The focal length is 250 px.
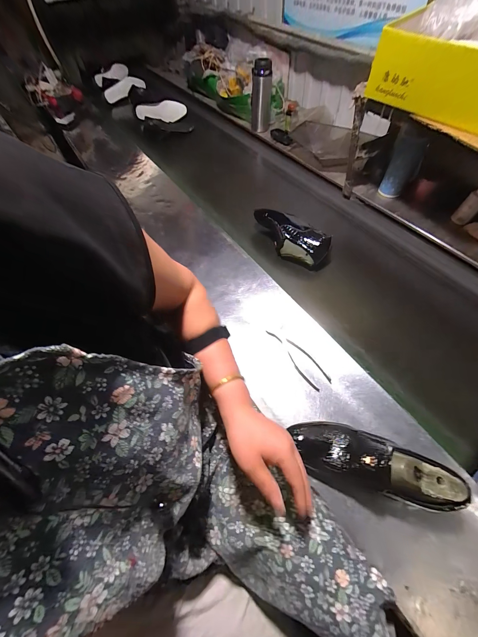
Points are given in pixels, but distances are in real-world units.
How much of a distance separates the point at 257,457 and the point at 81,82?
2035mm

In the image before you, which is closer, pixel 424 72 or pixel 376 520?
pixel 376 520

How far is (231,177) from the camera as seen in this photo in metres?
1.201

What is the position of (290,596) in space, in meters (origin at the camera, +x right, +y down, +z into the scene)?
(0.071, 0.381, 0.345)

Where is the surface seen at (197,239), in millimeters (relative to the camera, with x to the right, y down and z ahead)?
(-128, -243, 775)

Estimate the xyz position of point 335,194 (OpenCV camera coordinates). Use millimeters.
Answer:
(349, -449, 914)

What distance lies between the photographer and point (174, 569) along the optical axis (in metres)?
0.323

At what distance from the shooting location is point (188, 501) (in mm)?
297

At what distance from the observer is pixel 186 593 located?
37.6cm

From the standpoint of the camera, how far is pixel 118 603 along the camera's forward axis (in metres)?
0.219

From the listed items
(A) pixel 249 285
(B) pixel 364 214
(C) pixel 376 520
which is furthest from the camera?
(B) pixel 364 214

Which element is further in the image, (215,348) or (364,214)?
(364,214)

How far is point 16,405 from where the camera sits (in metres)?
0.144

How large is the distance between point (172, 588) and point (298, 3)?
172.1 centimetres

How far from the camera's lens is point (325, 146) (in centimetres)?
101.2

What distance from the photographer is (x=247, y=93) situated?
1.065 meters

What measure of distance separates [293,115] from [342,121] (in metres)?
0.204

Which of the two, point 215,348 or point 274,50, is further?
point 274,50

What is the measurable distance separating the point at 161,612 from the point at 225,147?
145.6 cm

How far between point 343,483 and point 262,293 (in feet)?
1.367

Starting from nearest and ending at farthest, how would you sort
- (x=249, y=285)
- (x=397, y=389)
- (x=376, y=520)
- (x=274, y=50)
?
1. (x=376, y=520)
2. (x=397, y=389)
3. (x=249, y=285)
4. (x=274, y=50)

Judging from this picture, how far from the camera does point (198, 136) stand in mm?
1263

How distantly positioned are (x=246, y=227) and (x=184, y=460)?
1071mm
